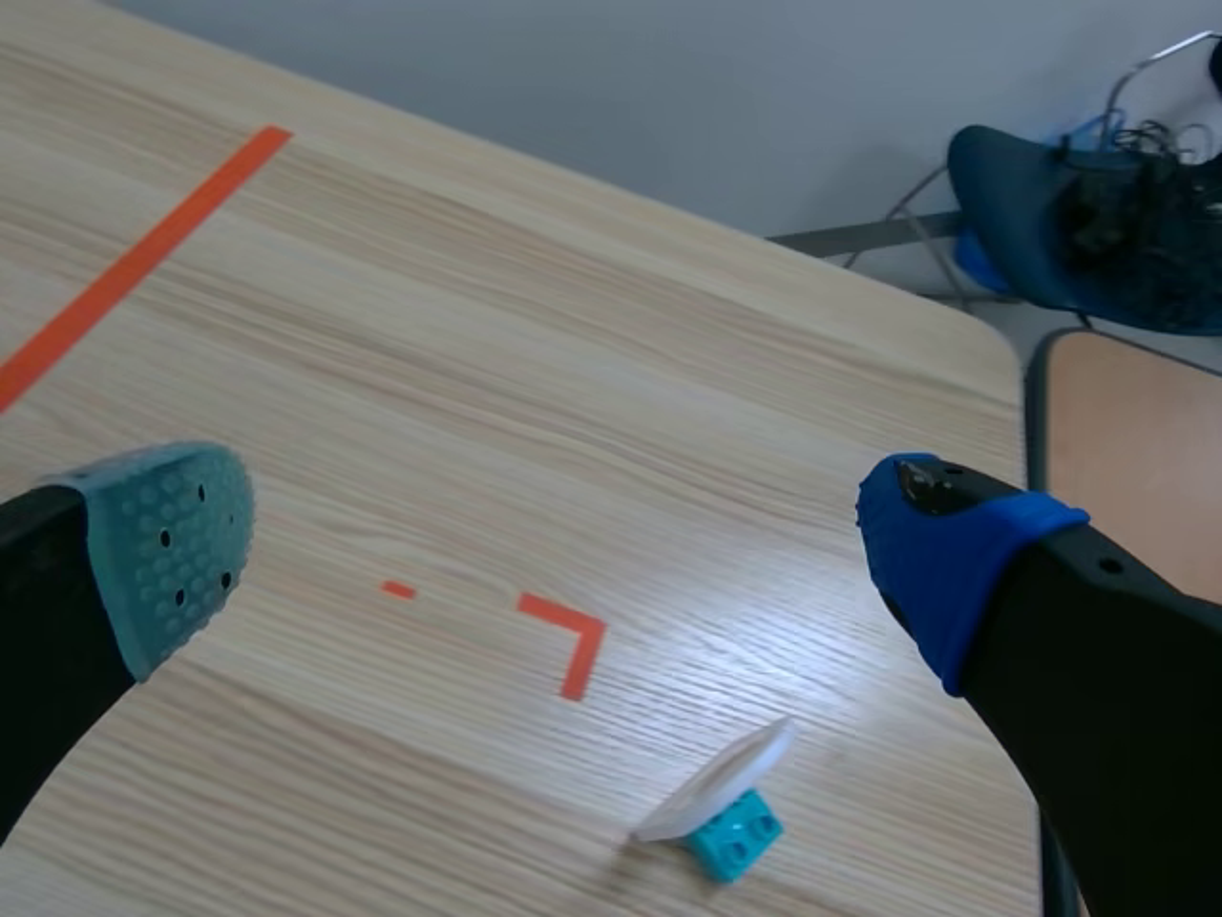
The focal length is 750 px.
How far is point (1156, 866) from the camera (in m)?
0.067
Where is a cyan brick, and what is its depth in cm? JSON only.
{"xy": [741, 833], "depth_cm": 30.0}
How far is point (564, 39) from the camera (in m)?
1.133
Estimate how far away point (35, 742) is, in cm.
7.5
